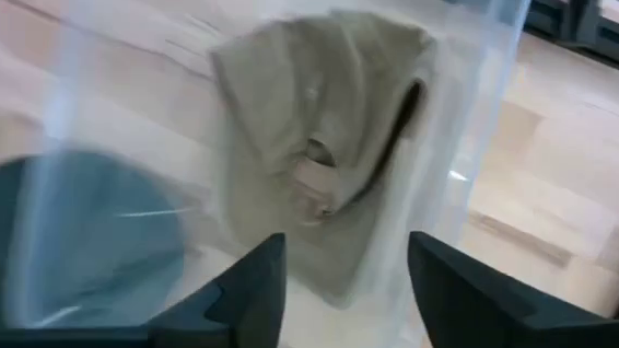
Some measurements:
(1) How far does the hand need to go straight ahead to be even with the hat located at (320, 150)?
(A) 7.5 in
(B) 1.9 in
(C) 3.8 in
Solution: A
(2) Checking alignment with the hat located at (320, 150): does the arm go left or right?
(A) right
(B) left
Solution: B
